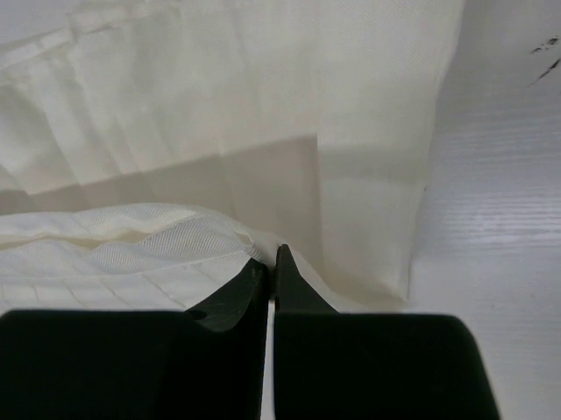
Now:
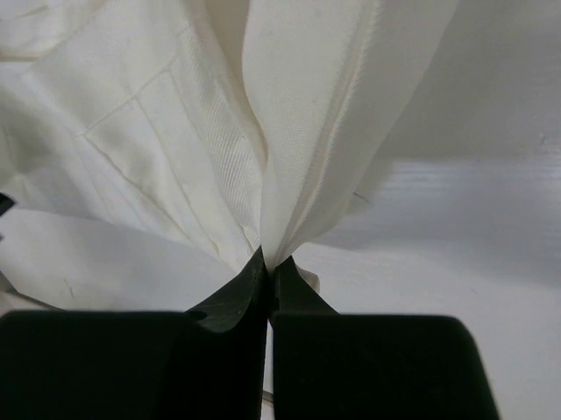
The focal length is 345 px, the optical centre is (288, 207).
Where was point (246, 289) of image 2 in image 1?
on the gripper
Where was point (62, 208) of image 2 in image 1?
hidden
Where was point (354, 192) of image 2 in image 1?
hidden
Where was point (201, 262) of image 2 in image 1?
hidden
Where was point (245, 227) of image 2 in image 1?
hidden
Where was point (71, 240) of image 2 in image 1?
hidden
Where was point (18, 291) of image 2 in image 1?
out of view
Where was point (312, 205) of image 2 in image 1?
hidden
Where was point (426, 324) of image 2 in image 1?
on the gripper
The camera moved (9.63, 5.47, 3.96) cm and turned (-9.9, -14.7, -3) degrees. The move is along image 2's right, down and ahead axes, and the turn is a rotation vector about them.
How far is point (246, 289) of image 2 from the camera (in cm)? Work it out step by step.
In image 1: it moves with the camera, so can't triangulate
Estimated depth ≈ 9.5 cm
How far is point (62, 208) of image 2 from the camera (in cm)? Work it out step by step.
In image 1: hidden, so can't triangulate
Estimated depth ≈ 33.8 cm
